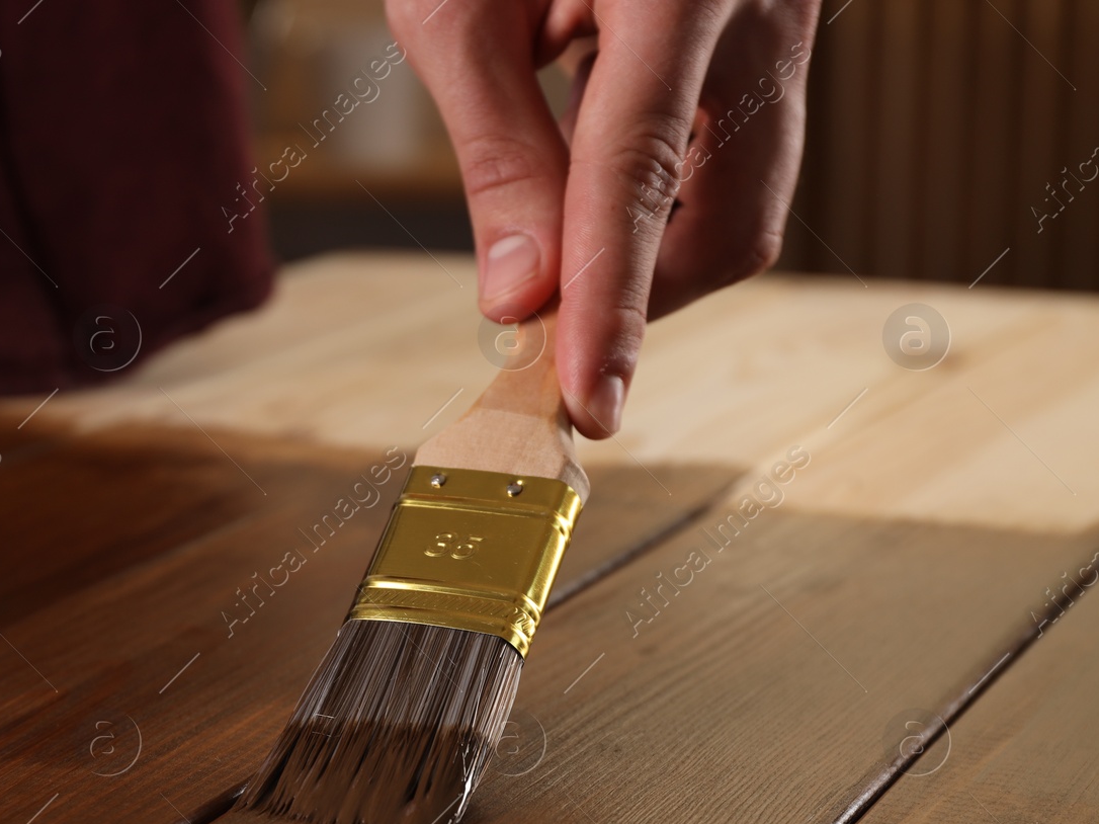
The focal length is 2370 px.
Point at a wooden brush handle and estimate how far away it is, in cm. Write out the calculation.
Pixel: (514, 428)
Edges: (417, 464), (568, 410)
Apparent size = sqrt((568 - 417)^2 + (464 - 410)^2) = 160 px
Actual size ≈ 3.2 cm
Depth = focal length * actual size / apparent size = 2370 * 3.2 / 160 = 47.4 cm
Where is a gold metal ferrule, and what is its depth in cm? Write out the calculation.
Pixel: (471, 553)
Edges: (355, 593), (579, 512)
Apparent size = sqrt((579 - 355)^2 + (593 - 512)^2) = 238 px
Actual size ≈ 4.5 cm
Depth = focal length * actual size / apparent size = 2370 * 4.5 / 238 = 44.8 cm
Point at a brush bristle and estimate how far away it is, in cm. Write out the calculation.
Pixel: (391, 729)
Edges: (268, 813), (511, 648)
Apparent size = sqrt((511 - 268)^2 + (813 - 648)^2) = 294 px
Actual size ≈ 5.3 cm
Depth = focal length * actual size / apparent size = 2370 * 5.3 / 294 = 42.7 cm
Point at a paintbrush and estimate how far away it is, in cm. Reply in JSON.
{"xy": [436, 626], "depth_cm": 44.1}
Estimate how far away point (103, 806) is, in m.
0.424
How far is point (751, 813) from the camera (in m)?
0.416
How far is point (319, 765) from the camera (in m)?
0.424
